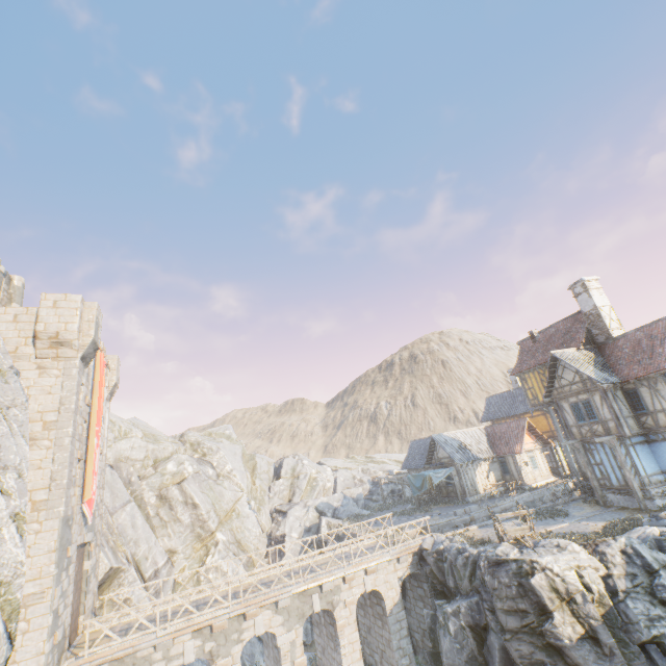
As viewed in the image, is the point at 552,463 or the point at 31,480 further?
the point at 552,463

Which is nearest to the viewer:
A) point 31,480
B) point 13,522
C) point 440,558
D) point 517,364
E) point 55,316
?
point 13,522

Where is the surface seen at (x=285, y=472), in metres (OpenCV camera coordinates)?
(-5.84, 17.27, 41.09)

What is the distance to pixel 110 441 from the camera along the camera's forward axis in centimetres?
2847

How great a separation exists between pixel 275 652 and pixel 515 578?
1227cm

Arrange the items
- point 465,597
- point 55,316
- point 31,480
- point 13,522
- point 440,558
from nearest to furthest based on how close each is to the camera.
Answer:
1. point 13,522
2. point 31,480
3. point 55,316
4. point 465,597
5. point 440,558

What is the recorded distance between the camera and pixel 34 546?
12203mm

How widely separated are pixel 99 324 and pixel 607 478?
31.0m

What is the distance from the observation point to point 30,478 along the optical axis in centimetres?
1290

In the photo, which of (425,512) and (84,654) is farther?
(425,512)

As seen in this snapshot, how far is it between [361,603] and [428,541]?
5.81m

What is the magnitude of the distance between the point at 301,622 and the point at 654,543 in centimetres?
1637

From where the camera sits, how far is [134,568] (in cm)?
2284

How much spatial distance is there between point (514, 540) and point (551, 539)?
10.8 ft

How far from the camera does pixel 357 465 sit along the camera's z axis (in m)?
54.0

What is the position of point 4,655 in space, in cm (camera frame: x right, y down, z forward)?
(-632, 620, 641)

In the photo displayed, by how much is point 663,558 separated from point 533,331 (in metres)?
18.9

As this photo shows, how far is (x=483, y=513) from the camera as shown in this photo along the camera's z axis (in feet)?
85.2

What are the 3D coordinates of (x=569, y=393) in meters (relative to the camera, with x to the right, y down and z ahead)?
(16.28, 4.19, 22.91)

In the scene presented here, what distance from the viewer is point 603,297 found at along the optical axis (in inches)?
950

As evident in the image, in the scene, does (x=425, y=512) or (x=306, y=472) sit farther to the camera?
(x=306, y=472)

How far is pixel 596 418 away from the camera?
21219mm

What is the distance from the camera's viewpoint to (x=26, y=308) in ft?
49.5
